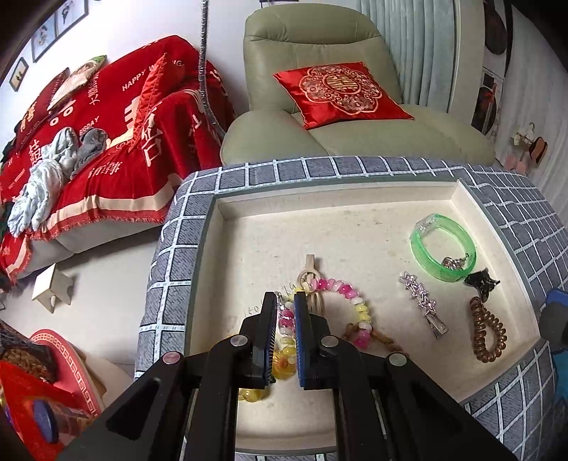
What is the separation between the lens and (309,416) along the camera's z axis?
0.358 feet

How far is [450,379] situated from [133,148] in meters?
1.011

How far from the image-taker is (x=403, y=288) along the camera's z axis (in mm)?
160

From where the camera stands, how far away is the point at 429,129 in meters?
0.566

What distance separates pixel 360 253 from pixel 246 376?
14.9 centimetres

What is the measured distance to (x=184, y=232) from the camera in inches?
8.61

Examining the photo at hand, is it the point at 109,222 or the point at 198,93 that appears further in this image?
the point at 109,222

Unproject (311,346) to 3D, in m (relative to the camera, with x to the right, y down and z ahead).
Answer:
(0.009, 0.040, 0.077)

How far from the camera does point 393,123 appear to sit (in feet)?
1.921

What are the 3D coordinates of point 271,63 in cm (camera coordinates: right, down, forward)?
(-6.7, -79.5, 73.2)

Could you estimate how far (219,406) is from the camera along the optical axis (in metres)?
0.047

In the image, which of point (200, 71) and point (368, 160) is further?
point (200, 71)

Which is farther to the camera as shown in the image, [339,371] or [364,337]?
[364,337]

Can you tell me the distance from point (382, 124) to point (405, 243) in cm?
58.5

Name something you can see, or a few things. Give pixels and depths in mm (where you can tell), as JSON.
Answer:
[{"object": "tray", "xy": [341, 206], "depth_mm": 225}, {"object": "bead bracelet", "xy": [341, 312]}, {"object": "braided cord", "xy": [369, 335]}]

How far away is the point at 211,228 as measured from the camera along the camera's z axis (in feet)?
0.628

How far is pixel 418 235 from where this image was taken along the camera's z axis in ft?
0.578

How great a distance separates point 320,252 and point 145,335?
0.174 m
